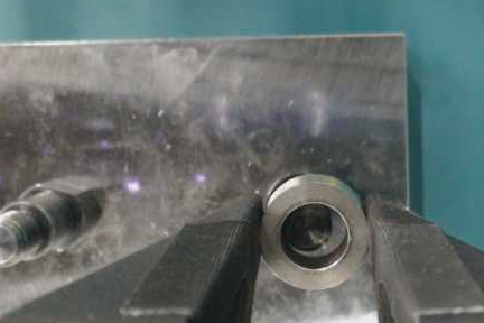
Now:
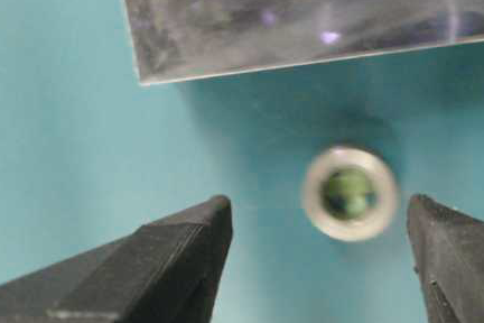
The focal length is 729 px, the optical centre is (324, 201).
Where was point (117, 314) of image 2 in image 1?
on the gripper
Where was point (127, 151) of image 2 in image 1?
out of view
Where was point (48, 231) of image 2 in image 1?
out of view
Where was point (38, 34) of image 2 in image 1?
out of view
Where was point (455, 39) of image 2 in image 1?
out of view
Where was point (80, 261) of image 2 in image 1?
on the gripper
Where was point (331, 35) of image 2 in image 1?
out of view
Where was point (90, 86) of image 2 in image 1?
out of view
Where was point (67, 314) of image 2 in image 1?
on the gripper
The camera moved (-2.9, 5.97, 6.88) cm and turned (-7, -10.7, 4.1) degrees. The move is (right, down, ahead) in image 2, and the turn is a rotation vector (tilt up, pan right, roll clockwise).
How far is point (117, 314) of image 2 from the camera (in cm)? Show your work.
Match in image 1: it moves with the camera, so can't triangulate
Depth by eye ~ 9.1 cm
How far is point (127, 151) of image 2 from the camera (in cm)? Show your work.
Match in image 1: out of view, so can't triangulate
Depth by eye ~ 20.5 cm
